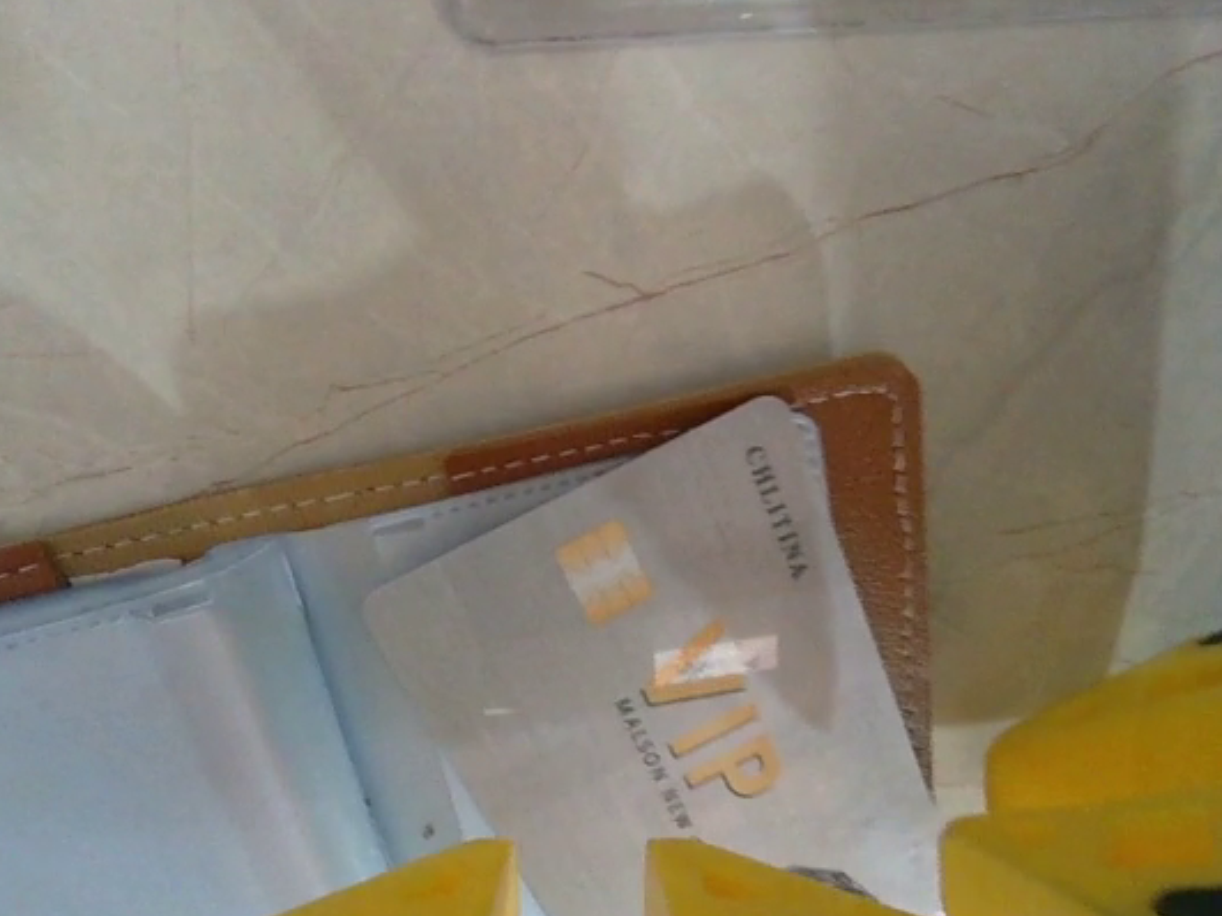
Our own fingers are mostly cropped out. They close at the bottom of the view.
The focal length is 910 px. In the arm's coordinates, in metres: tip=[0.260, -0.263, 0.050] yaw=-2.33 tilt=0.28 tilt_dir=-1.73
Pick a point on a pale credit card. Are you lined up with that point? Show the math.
Pale credit card: pixel (636, 666)
Where the gripper would land: (536, 770)
Error right in the picture ≈ 0.012 m
Error up in the picture ≈ 0.013 m
Picture right, in the arm's axes = (cos(yaw), sin(yaw)) = (cos(-2.33), sin(-2.33)) = (-0.688, -0.725)
Picture up, in the arm's axes = (-sin(yaw), cos(yaw)) = (0.725, -0.688)
Move = error right · picture right + error up · picture up = 0.012 · (-0.688, -0.725) + 0.013 · (0.725, -0.688) = (0.001, -0.018) m
New position = tip + move = (0.260, -0.263) + (0.001, -0.018) = (0.261, -0.281) m
Distance to move = √(0.001² + (-0.018)²) = 0.018 m
Lined up (within 0.02 m)? 0.018 < 0.02, so yes
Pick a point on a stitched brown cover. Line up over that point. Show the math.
Stitched brown cover: pixel (859, 401)
Where the gripper would land: (536, 770)
Error right in the picture ≈ 0.041 m
Error up in the picture ≈ 0.045 m
Picture right, in the arm's axes = (cos(yaw), sin(yaw)) = (cos(-2.33), sin(-2.33)) = (-0.688, -0.725)
Picture up, in the arm's axes = (-sin(yaw), cos(yaw)) = (0.725, -0.688)
Move = error right · picture right + error up · picture up = 0.041 · (-0.688, -0.725) + 0.045 · (0.725, -0.688) = (0.004, -0.061) m
New position = tip + move = (0.260, -0.263) + (0.004, -0.061) = (0.264, -0.324) m
Distance to move = √(0.004² + (-0.061)²) = 0.061 m
Lined up already (within 0.02 m)? 0.061 ≥ 0.02, so no
